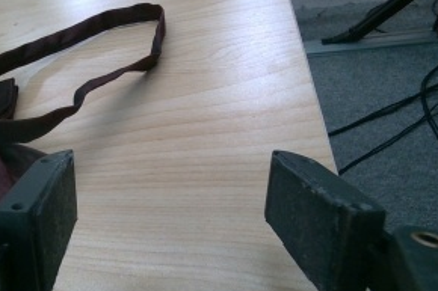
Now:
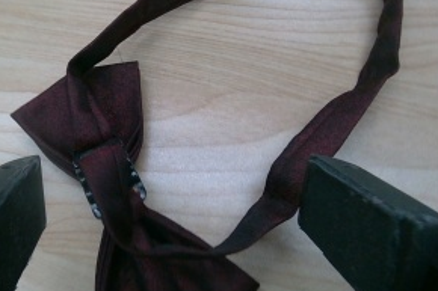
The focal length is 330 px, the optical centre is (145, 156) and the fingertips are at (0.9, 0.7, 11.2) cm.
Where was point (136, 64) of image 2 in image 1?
[13, 79]
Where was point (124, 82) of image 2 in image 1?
[3, 88]
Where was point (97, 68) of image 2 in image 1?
out of view
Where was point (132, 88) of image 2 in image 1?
[7, 90]
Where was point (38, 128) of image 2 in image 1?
out of view
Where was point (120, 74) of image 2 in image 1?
[2, 86]
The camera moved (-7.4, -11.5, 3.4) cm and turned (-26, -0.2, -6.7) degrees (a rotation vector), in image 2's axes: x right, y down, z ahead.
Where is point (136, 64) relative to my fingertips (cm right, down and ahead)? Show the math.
Same point in image 1: (13, 79)
Lens distortion: small
With the camera's turn undone = (13, 79) rotated by (26, 0.2, 6.7) degrees = (2, -133)
Shift in y = -133 - 64 = -197 px
Pixels from centre = -133 - 156 = -289 px
Depth = (focal length * move down - pixels from centre * move ahead) / shift = (330 * (-11.5) - (-289) * 3.4) / (-197) = (-3795 - (-982.6)) / (-197) = -2812.4 / (-197) = 14.3 cm
Right of the camera = (x - centre x) * depth / focal length = (136 - 145) * 14.3 / 330 = -0.4 cm
Down from the camera = (y - centre y) * depth / focal length = (64 - 156) * 14.3 / 330 = -4.0 cm
Offset = (right, down, depth) - fingertips = (-0.4, -4.0, 14.3) - (0.9, 0.7, 11.2) = (-1.3, -4.7, 3.1) cm
Would closing now pinch that exact spot? no
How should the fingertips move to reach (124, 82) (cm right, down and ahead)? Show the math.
Same point in image 1: (3, 88)
Lens distortion: small
With the camera's turn undone = (3, 88) rotated by (26, 0.2, 6.7) degrees = (-10, -121)
Shift in y = -121 - 82 = -203 px
Pixels from centre = -121 - 156 = -277 px
Depth = (focal length * move down - pixels from centre * move ahead) / shift = (330 * (-11.5) - (-277) * 3.4) / (-203) = (-3795 - (-941.8)) / (-203) = -2853.2 / (-203) = 14.1 cm
Right of the camera = (x - centre x) * depth / focal length = (124 - 145) * 14.1 / 330 = -0.9 cm
Down from the camera = (y - centre y) * depth / focal length = (82 - 156) * 14.1 / 330 = -3.2 cm
Offset = (right, down, depth) - fingertips = (-0.9, -3.2, 14.1) - (0.9, 0.7, 11.2) = (-1.8, -3.9, 2.9) cm
Would closing now pinch that exact spot? no
